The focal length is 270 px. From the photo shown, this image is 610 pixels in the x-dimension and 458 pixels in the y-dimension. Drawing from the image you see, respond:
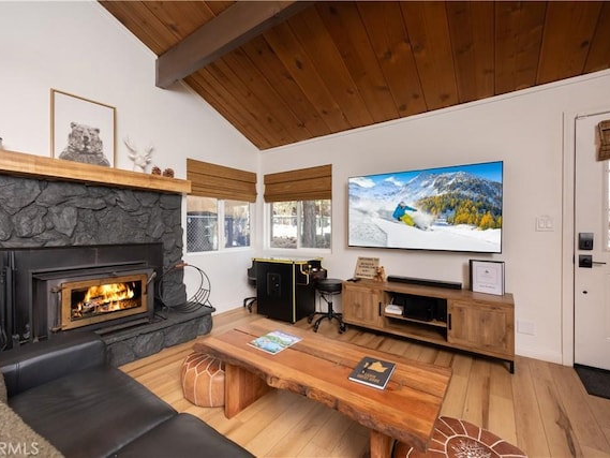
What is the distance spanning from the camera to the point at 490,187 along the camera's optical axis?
2423 mm

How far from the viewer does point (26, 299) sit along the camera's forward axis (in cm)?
199

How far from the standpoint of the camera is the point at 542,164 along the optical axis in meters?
2.38

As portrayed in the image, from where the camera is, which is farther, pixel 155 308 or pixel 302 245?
pixel 302 245

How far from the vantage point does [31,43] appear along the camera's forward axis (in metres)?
2.07

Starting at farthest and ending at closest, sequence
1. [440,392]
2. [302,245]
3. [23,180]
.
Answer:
[302,245], [23,180], [440,392]

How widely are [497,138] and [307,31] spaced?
1989 mm

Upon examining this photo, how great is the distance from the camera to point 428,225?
273 centimetres

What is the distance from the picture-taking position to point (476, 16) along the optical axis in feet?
6.52

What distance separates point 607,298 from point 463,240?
1.06 meters

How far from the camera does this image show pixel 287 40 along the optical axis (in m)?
2.43

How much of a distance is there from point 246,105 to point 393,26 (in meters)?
1.84

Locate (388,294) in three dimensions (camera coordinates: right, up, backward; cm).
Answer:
(87, -69, -285)

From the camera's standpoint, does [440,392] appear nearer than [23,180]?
Yes

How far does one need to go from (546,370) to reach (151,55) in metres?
4.71

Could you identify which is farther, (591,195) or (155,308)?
(155,308)

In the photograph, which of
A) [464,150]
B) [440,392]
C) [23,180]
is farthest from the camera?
[464,150]

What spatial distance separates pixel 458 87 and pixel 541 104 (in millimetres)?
682

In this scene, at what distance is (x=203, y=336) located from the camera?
2.81 metres

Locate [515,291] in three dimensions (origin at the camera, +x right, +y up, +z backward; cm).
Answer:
(189, -56, -248)

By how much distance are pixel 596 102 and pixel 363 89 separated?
1.85 meters

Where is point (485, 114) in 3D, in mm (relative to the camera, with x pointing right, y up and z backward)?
(1698, 1087, -2591)

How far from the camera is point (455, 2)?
1940mm
